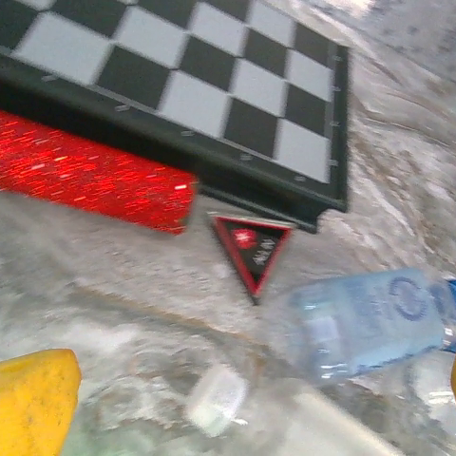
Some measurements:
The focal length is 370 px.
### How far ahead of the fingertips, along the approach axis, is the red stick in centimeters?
Roughly 11.4 centimetres.

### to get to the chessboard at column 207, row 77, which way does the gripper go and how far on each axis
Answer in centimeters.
Left: 3.8 centimetres, then up: 5.6 centimetres, then forward: 20.2 centimetres.

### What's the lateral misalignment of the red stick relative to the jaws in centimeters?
Left: 10.2 centimetres.

